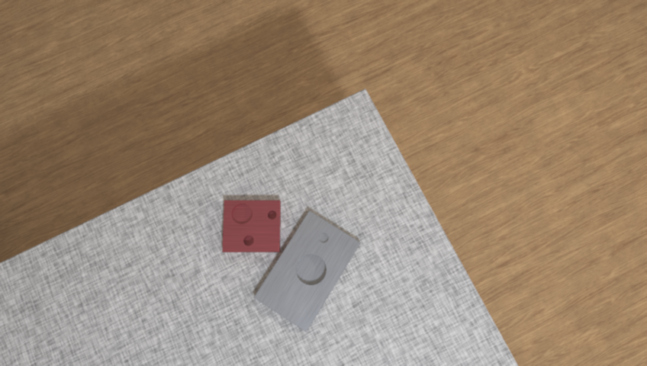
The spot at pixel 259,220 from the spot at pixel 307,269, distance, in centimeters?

Roughly 11.0 centimetres

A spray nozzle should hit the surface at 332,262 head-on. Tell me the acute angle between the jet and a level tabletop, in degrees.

Roughly 90°

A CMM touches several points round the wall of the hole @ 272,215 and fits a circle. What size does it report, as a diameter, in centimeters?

Roughly 1.4 centimetres

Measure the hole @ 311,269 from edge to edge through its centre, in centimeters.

Roughly 4.9 centimetres

